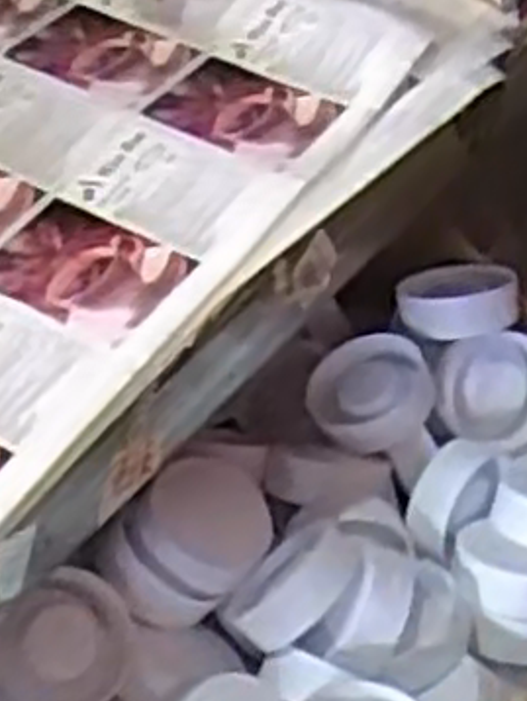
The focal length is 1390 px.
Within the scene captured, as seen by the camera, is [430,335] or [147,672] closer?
[147,672]

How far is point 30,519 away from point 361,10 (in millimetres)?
305

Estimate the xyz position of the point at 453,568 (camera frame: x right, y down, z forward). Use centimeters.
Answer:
(9.7, 11.2, 71.1)

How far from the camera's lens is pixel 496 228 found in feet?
3.759

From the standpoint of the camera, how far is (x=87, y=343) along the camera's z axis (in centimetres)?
53.5

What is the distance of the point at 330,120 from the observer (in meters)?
0.620

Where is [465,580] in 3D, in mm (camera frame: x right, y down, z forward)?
(102, 116, 700)

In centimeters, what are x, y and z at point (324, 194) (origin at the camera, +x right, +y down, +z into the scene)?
(2.6, -6.6, 58.8)

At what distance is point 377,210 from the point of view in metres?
0.620

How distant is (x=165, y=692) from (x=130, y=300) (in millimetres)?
200

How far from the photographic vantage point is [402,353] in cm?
76.7

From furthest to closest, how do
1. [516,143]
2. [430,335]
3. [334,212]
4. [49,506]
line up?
[516,143] → [430,335] → [334,212] → [49,506]

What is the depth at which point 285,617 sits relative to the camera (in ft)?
2.122

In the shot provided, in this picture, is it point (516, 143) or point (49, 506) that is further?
point (516, 143)

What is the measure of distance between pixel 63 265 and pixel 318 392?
249 mm

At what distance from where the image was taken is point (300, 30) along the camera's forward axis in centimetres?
65.7

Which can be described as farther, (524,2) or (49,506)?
(524,2)

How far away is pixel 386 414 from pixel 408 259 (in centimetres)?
11.1

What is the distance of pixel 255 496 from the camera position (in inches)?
28.34

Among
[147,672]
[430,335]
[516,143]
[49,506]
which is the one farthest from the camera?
[516,143]

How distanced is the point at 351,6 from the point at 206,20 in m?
0.070

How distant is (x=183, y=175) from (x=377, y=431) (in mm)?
213

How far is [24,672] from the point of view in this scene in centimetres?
63.7
